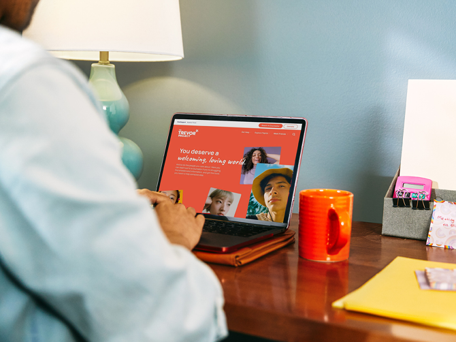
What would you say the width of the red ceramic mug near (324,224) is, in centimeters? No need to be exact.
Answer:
About 8 centimeters
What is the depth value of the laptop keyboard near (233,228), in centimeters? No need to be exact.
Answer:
About 113 centimeters
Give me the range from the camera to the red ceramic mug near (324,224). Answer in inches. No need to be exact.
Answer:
About 40 inches
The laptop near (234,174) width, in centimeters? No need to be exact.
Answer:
About 29 centimeters
